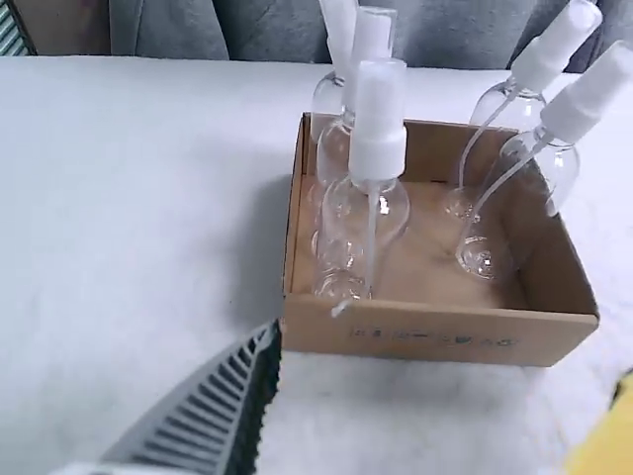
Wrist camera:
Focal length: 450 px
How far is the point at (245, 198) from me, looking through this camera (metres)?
0.330 meters
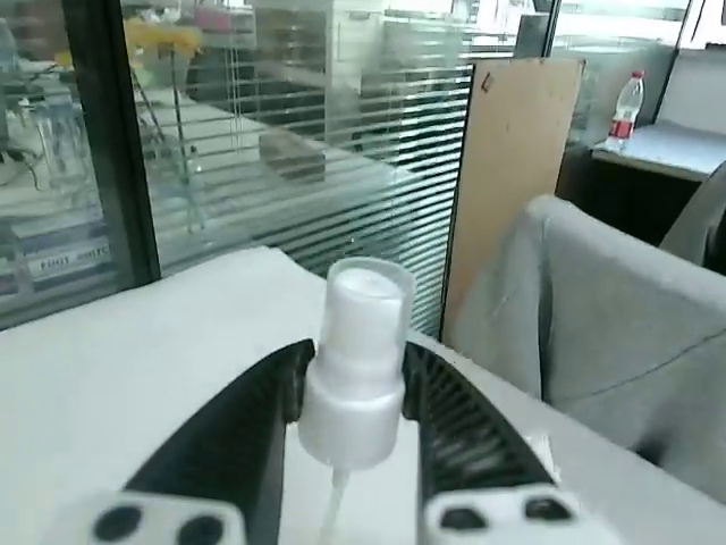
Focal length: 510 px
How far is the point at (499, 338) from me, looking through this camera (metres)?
0.508 meters
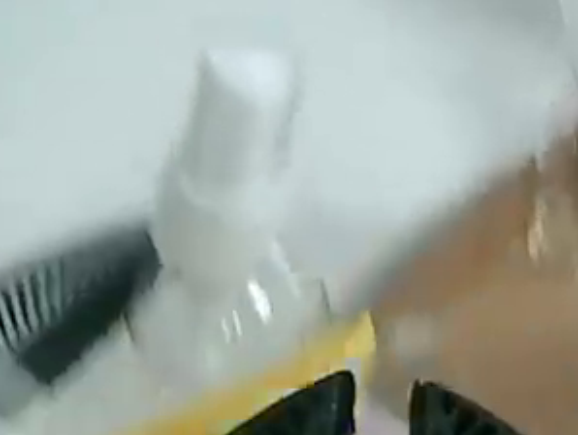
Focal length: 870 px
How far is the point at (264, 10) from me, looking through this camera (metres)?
0.554 meters
